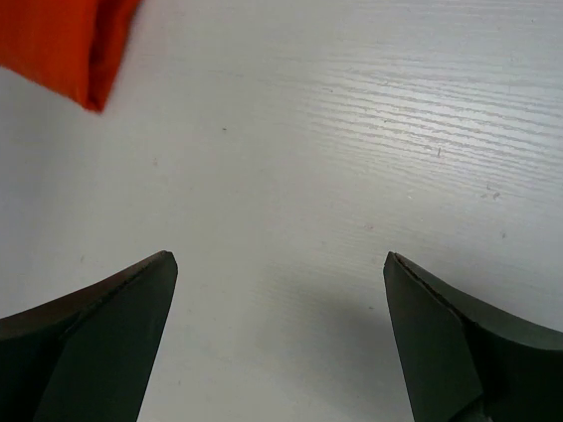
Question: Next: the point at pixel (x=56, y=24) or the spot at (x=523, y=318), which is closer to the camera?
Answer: the spot at (x=523, y=318)

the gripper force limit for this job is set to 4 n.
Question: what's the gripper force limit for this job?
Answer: the gripper force limit is 4 n.

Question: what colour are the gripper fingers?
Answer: the gripper fingers are black.

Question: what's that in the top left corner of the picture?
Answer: it looks like part of a piece of folded fabric.

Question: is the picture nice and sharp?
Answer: no, it's a bit soft and blurry.

